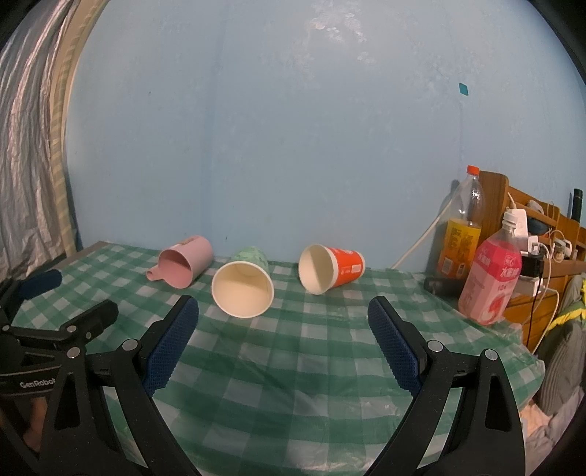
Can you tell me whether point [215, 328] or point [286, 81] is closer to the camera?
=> point [215, 328]
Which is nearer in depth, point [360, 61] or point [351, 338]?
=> point [351, 338]
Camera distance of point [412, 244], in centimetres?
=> 45.0
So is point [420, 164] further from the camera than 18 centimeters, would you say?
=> yes
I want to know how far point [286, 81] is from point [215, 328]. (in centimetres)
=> 44.5
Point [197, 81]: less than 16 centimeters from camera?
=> no
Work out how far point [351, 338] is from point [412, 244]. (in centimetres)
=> 29.2
